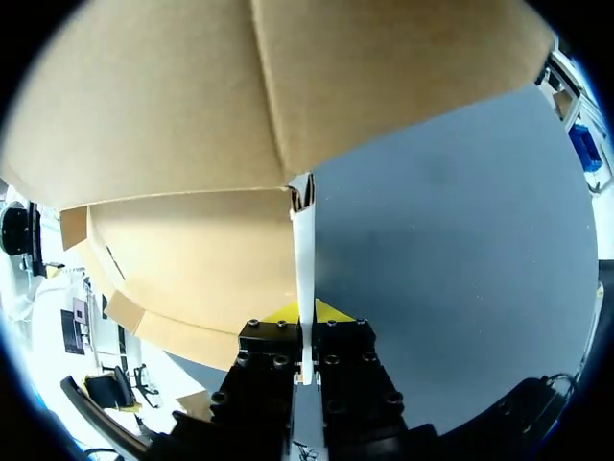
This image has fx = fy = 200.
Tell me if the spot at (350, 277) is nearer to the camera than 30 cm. Yes
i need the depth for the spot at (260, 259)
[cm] 11.1
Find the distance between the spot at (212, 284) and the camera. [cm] 12.6
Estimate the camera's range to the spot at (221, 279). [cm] 12.2
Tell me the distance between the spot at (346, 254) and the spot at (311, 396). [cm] 16.8
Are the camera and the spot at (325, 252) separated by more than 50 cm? No
